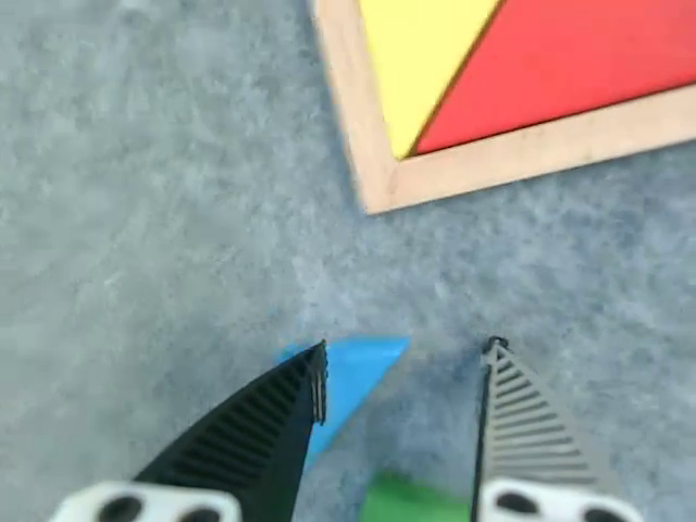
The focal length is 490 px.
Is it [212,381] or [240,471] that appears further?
[212,381]

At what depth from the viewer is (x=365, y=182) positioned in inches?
4.39

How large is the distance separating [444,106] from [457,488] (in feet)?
0.37

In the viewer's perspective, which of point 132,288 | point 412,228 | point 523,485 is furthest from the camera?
point 132,288

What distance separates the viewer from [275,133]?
12.1 cm

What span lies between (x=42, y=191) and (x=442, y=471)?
0.14m

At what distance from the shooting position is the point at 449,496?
0.474 ft

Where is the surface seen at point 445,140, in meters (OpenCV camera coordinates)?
(0.021, -0.025, 0.104)

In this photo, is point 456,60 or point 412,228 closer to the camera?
point 456,60

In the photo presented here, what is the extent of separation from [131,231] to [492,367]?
0.10 metres

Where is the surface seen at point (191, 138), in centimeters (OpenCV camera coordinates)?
(-4.0, -3.1, 12.6)

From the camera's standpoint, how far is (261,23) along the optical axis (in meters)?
0.11

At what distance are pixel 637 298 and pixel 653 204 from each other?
2.3 centimetres

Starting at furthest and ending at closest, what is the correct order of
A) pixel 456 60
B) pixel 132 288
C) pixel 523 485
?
pixel 132 288 > pixel 456 60 > pixel 523 485

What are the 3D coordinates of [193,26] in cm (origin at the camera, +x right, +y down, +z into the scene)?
(-3.6, -5.5, 11.6)

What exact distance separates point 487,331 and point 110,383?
123mm

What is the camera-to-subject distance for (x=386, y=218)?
123 millimetres

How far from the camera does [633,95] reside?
0.09 m

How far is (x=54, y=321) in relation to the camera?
16.0 centimetres

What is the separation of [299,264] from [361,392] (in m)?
0.04

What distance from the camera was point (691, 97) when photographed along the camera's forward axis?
0.304ft

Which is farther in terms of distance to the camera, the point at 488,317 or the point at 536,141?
the point at 488,317

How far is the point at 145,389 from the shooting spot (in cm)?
16.2
